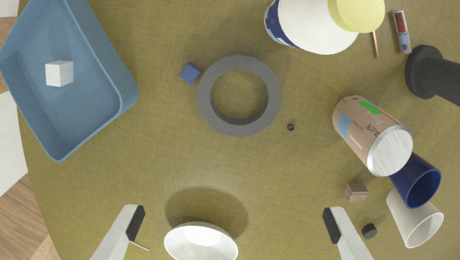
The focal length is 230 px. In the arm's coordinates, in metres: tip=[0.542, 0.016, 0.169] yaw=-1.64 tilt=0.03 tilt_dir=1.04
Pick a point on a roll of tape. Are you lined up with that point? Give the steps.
Roll of tape: at (237, 124)
Spot straight below the gripper: (239, 82)
Offset right in the image ~ -0.002 m
Offset up in the image ~ -0.053 m
Image right, in the arm's axes = (cos(yaw), sin(yaw)) = (cos(-1.64), sin(-1.64)) = (-0.069, -0.998)
Image up, in the arm's axes = (-sin(yaw), cos(yaw)) = (0.998, -0.069)
Move = offset right * image right + offset up * image up = -0.002 * (-0.069, -0.998) + (-0.053) * (0.998, -0.069) = (-0.053, 0.006) m
New position = tip + move = (0.542, 0.016) + (-0.053, 0.006) = (0.489, 0.022) m
Length of the move = sqrt((-0.053)**2 + 0.006**2) = 0.053 m
Lined up (within 0.02 m)? 0.053 >= 0.02, so no
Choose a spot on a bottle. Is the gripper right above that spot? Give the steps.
Bottle: at (318, 23)
Spot straight below the gripper: (239, 82)
Offset right in the image ~ 0.049 m
Offset up in the image ~ 0.076 m
Image right, in the arm's axes = (cos(yaw), sin(yaw)) = (cos(-1.64), sin(-1.64)) = (-0.069, -0.998)
Image up, in the arm's axes = (-sin(yaw), cos(yaw)) = (0.998, -0.069)
Move = offset right * image right + offset up * image up = 0.049 * (-0.069, -0.998) + 0.076 * (0.998, -0.069) = (0.072, -0.054) m
New position = tip + move = (0.542, 0.016) + (0.072, -0.054) = (0.614, -0.038) m
Length of the move = sqrt(0.072**2 + (-0.054)**2) = 0.090 m
Lined up (within 0.02 m)? 0.090 >= 0.02, so no
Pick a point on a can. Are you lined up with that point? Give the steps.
Can: at (373, 135)
Spot straight below the gripper: (239, 82)
Offset right in the image ~ 0.143 m
Offset up in the image ~ -0.023 m
Image right, in the arm's axes = (cos(yaw), sin(yaw)) = (cos(-1.64), sin(-1.64)) = (-0.069, -0.998)
Image up, in the arm's axes = (-sin(yaw), cos(yaw)) = (0.998, -0.069)
Move = offset right * image right + offset up * image up = 0.143 * (-0.069, -0.998) + (-0.023) * (0.998, -0.069) = (-0.033, -0.141) m
New position = tip + move = (0.542, 0.016) + (-0.033, -0.141) = (0.509, -0.125) m
Length of the move = sqrt((-0.033)**2 + (-0.141)**2) = 0.145 m
Lined up (within 0.02 m)? 0.145 >= 0.02, so no
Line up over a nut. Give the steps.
Nut: at (292, 129)
Spot straight below the gripper: (239, 82)
Offset right in the image ~ 0.079 m
Offset up in the image ~ -0.066 m
Image right, in the arm's axes = (cos(yaw), sin(yaw)) = (cos(-1.64), sin(-1.64)) = (-0.069, -0.998)
Image up, in the arm's axes = (-sin(yaw), cos(yaw)) = (0.998, -0.069)
Move = offset right * image right + offset up * image up = 0.079 * (-0.069, -0.998) + (-0.066) * (0.998, -0.069) = (-0.071, -0.074) m
New position = tip + move = (0.542, 0.016) + (-0.071, -0.074) = (0.471, -0.058) m
Length of the move = sqrt((-0.071)**2 + (-0.074)**2) = 0.103 m
Lined up before moving (within 0.02 m)? 0.103 >= 0.02, so no
